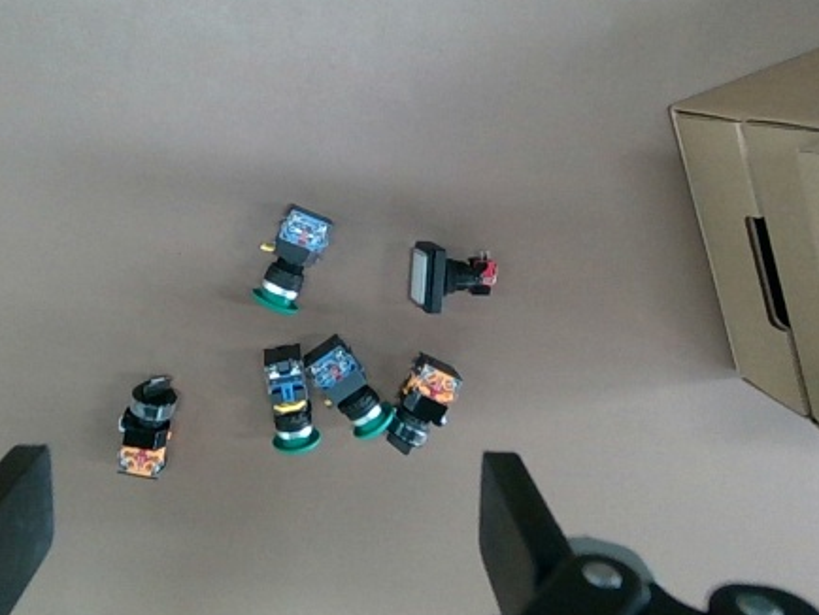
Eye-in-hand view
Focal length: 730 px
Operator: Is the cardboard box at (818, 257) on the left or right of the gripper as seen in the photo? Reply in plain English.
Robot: In the photo, the cardboard box at (818, 257) is found to the right of the gripper.
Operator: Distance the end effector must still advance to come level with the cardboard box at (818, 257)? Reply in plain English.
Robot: In the pointing direction, the distance still to close between the jaws and the cardboard box at (818, 257) is 25.9 centimetres.
